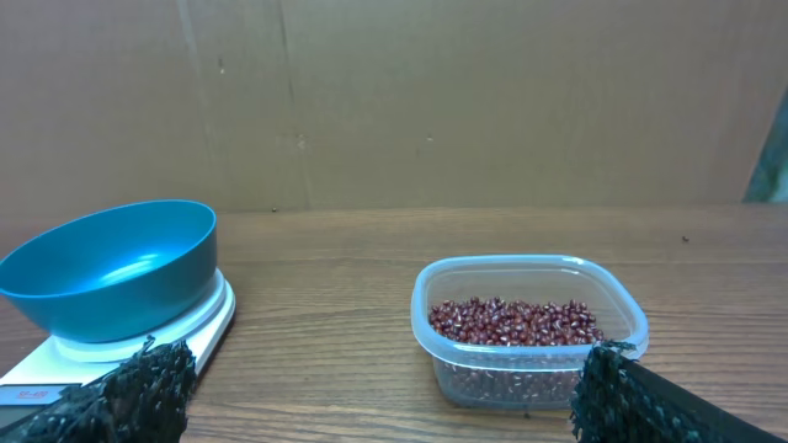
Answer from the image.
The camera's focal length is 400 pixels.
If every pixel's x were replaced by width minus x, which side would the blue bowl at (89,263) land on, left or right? Right.
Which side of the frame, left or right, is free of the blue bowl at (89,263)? Right.
